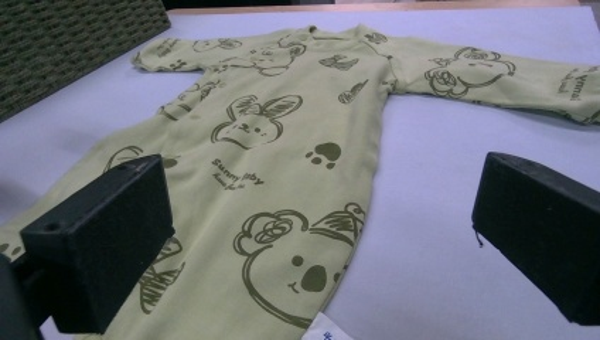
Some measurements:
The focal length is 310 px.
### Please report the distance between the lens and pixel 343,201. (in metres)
0.188

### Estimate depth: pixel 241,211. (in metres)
0.196

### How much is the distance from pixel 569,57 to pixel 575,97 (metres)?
0.079

